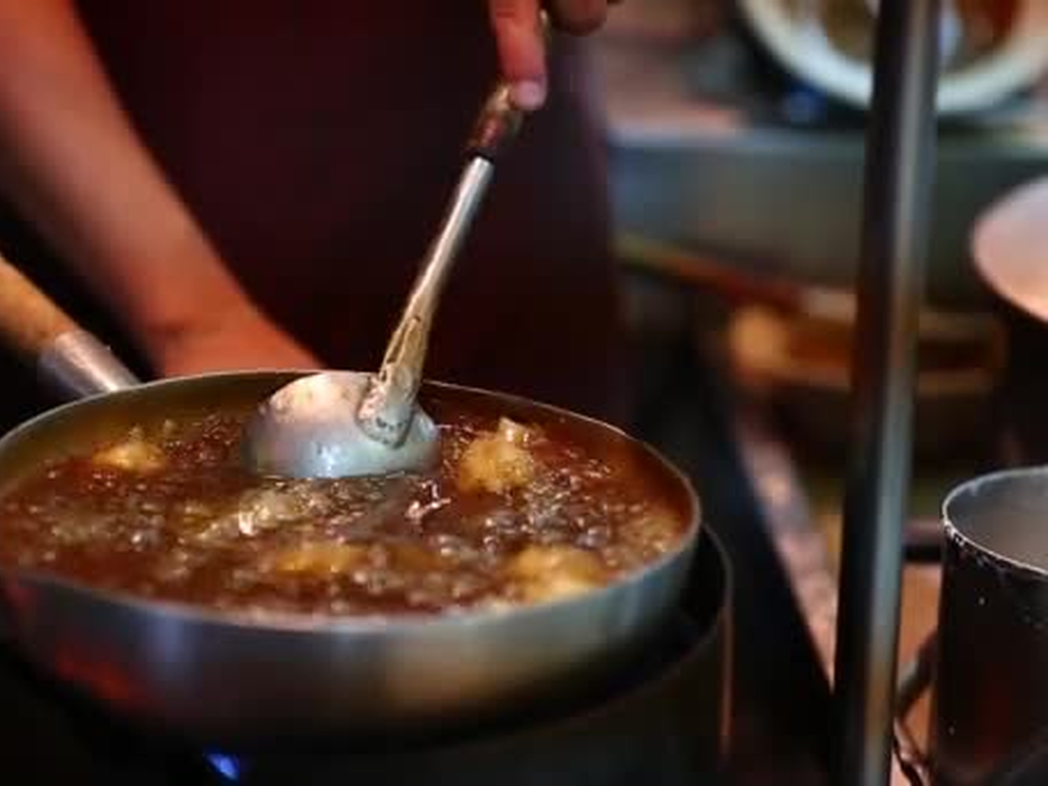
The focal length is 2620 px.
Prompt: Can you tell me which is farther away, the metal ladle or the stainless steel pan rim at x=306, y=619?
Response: The metal ladle

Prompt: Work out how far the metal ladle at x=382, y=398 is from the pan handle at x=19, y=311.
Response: 0.22 meters

